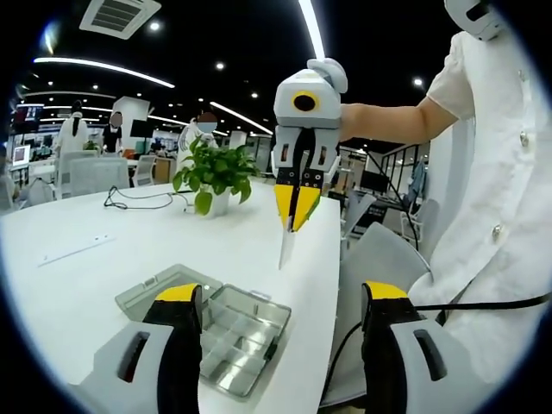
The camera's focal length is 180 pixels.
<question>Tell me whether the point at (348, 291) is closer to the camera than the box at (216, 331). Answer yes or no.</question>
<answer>No</answer>
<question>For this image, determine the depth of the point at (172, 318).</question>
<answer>6.3cm</answer>
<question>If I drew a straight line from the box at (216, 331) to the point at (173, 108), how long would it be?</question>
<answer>611.5cm</answer>
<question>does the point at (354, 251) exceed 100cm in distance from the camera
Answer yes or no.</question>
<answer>No</answer>
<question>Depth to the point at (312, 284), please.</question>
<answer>38.2cm</answer>
